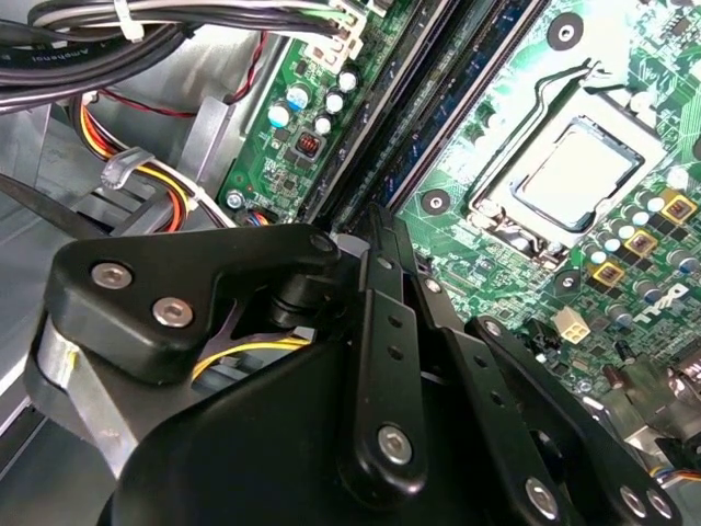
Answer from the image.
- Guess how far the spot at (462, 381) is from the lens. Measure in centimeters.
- About 8.8 cm
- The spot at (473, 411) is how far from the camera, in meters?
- About 0.080 m
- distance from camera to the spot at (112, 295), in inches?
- About 2.8 in
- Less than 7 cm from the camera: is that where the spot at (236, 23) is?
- No
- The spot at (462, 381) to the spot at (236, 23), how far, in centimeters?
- About 10.1 cm
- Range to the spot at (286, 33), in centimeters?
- About 11.7 cm
